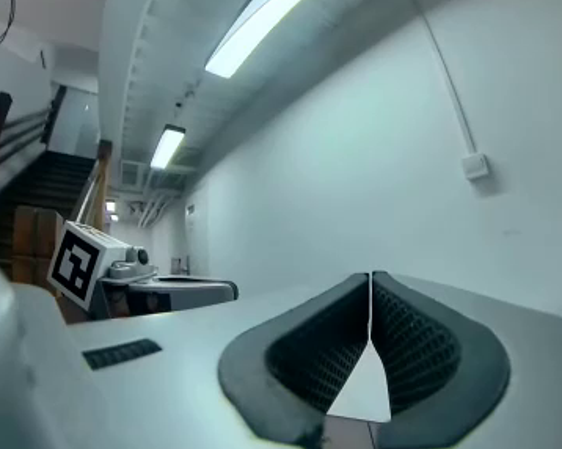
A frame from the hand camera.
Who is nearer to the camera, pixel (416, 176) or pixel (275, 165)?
pixel (416, 176)
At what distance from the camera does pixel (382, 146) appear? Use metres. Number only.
0.98
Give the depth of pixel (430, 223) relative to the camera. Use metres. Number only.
0.82
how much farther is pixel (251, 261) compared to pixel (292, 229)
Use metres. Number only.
0.49
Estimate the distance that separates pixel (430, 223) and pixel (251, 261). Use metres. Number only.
1.54
